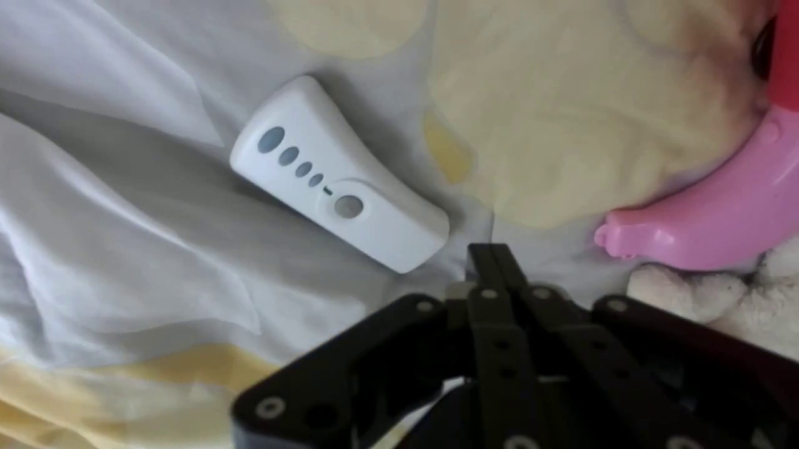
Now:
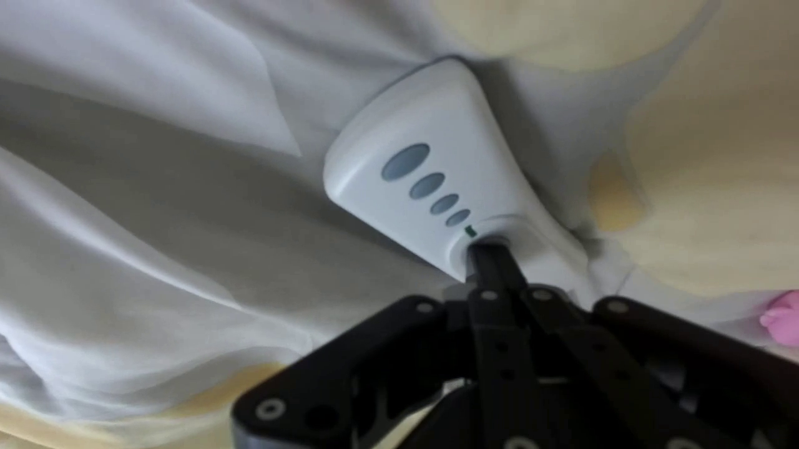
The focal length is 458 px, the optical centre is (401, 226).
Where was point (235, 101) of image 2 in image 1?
[179, 105]
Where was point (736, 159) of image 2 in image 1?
[502, 111]
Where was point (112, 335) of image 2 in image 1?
[95, 267]
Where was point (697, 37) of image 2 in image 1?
[434, 32]
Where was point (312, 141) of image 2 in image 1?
[231, 130]
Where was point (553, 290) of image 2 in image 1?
on the gripper
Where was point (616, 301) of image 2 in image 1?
on the gripper
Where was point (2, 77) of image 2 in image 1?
[39, 100]
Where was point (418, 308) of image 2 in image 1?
on the gripper
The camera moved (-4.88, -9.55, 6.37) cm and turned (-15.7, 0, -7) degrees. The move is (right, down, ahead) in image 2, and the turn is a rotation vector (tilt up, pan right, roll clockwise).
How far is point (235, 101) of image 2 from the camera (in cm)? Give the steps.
In image 1: (179, 105)
Lens distortion: small
Corrected for the turn = (179, 105) rotated by (15.7, 0, 7) degrees = (177, -75)
Shift in y = -75 − 101 = -176 px
Pixels from centre = -75 − 226 = -301 px
Depth = (focal length × move down − pixels from centre × move ahead) ÷ shift = (458 × (-9.55) − (-301) × 6.37) ÷ (-176) = (-4373.9 − (-1917.37)) ÷ (-176) = -2456.53 ÷ (-176) = 14.0 cm
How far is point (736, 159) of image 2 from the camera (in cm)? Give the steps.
In image 1: (502, 111)
Lens distortion: small
Corrected for the turn = (502, 111) rotated by (15.7, 0, 7) degrees = (536, -20)
Shift in x = 536 − 736 = -200 px
Pixels from centre = 536 − 401 = 135 px
Depth = (focal length × move right − pixels from centre × move ahead) ÷ shift = (458 × (-4.88) − 135 × 6.37) ÷ (-200) = (-2235.04 − 859.95) ÷ (-200) = -3094.99 ÷ (-200) = 15.5 cm
